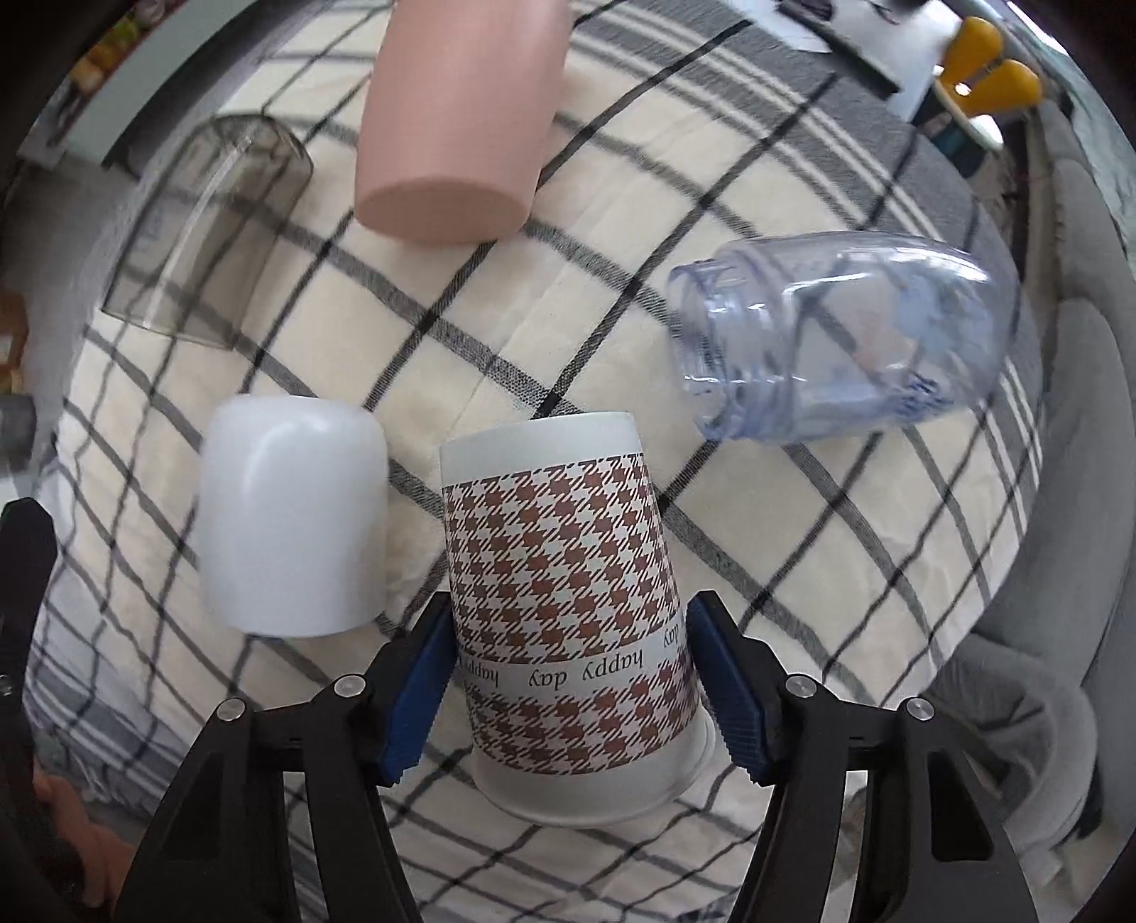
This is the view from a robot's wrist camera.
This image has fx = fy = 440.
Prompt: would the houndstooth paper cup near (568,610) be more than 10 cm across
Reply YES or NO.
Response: NO

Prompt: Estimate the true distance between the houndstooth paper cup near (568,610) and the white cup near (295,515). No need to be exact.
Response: around 8 cm

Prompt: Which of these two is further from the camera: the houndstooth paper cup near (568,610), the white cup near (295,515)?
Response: the white cup

